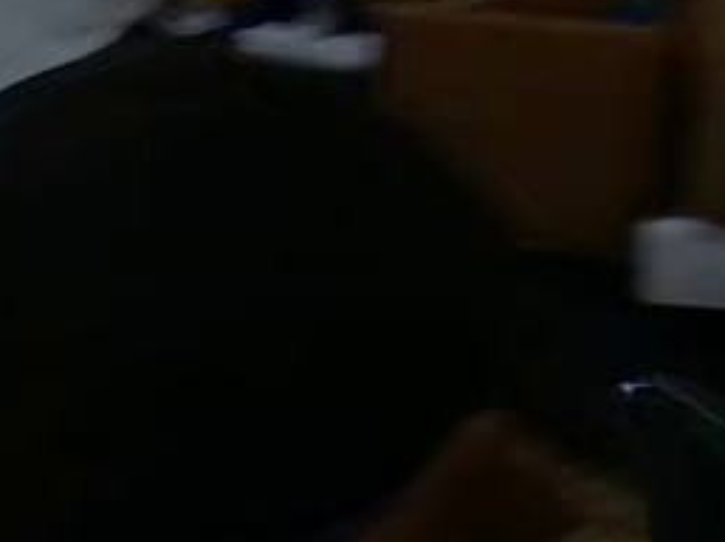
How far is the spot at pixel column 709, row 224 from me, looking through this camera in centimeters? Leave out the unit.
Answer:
102.8
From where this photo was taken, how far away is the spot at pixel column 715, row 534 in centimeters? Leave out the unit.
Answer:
9.8
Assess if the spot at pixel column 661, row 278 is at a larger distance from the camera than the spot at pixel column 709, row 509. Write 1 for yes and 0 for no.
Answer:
1
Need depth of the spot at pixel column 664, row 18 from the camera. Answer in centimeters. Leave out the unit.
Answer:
97.7
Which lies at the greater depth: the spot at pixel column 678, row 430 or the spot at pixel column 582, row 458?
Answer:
spot at pixel column 582, row 458
